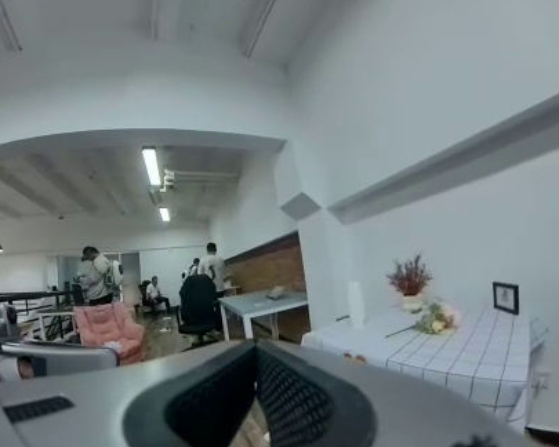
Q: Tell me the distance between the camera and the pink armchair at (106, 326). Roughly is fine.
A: 180 cm
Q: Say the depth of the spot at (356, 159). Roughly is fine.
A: 131 cm
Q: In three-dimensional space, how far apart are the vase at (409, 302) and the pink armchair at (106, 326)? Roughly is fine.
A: 292 cm
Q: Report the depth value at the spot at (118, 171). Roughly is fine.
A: 342 cm
